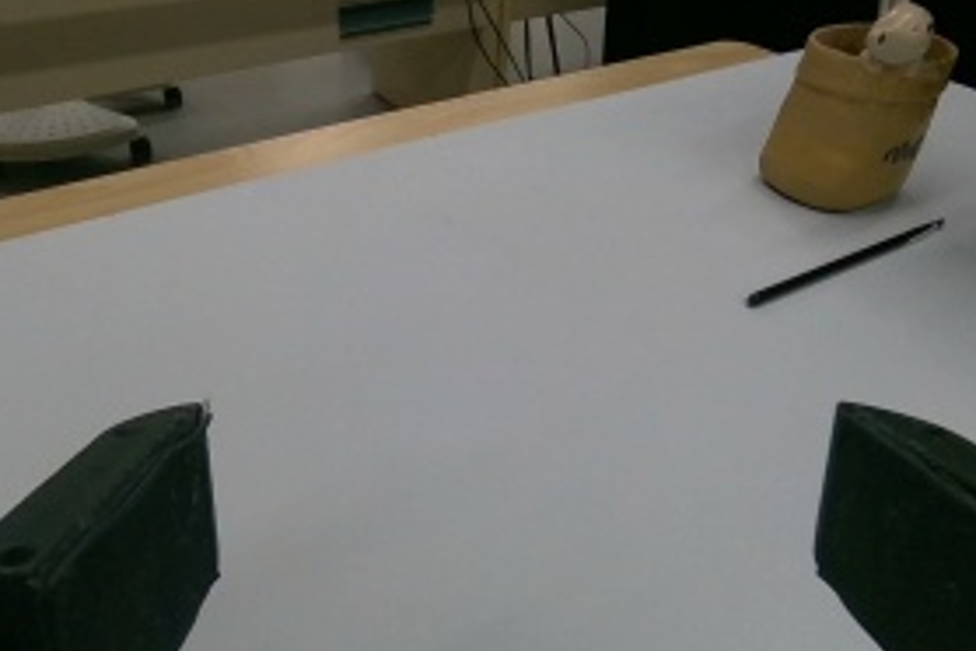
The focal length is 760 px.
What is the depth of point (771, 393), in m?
0.30
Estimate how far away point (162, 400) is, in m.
0.29
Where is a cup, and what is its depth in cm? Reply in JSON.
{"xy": [841, 148], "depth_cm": 39.2}
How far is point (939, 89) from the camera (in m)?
0.38
